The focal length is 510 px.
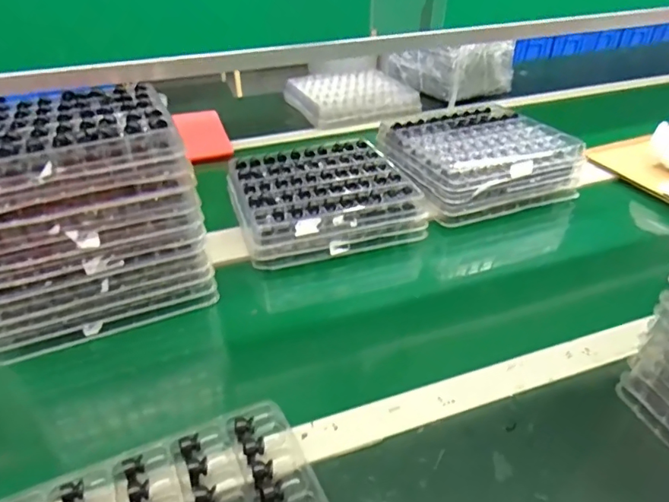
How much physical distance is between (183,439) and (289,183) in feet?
1.44

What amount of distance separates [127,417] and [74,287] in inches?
9.50

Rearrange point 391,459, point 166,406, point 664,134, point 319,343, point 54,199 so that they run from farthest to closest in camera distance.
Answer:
1. point 664,134
2. point 319,343
3. point 166,406
4. point 54,199
5. point 391,459

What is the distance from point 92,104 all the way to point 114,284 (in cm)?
23.5

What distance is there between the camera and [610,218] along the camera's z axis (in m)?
0.96

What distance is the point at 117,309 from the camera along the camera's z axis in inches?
23.79

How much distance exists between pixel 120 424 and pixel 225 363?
6.43 inches

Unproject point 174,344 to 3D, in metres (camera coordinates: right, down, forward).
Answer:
(-0.207, 0.121, 0.660)

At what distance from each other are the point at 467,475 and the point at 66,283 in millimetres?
456

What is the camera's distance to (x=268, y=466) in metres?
0.43

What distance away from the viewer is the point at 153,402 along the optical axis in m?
0.71

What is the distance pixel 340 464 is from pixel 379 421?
2.39 inches

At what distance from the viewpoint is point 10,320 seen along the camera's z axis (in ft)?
1.83

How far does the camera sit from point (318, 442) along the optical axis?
482 millimetres

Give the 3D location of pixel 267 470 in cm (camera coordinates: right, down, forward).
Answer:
(-5.6, 18.3, 42.6)

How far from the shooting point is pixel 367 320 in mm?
826

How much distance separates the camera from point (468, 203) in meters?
0.78

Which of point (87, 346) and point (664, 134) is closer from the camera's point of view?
point (87, 346)

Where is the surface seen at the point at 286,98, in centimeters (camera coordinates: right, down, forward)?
(-12.2, -38.4, 128.6)

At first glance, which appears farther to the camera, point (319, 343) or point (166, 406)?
point (319, 343)

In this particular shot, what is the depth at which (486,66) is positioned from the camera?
4.060ft

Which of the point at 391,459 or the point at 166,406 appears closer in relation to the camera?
the point at 391,459

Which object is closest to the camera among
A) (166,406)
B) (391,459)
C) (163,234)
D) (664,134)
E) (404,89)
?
(391,459)
